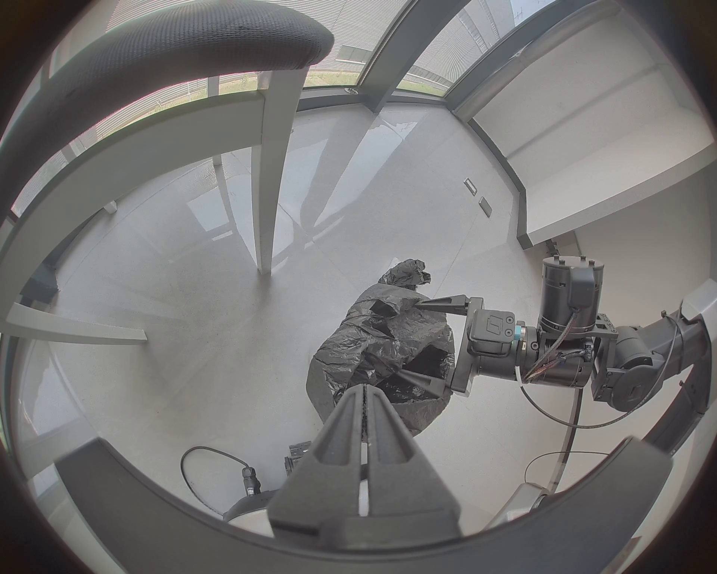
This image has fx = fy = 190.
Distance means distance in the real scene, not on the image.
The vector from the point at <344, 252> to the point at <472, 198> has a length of 0.96 m.
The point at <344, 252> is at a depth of 0.54 m.
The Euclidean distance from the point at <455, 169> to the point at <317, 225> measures 1.03 m.
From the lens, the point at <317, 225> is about 0.52 m away.
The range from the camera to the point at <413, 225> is 0.69 m.
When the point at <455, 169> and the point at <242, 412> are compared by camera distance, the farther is the point at <455, 169>.
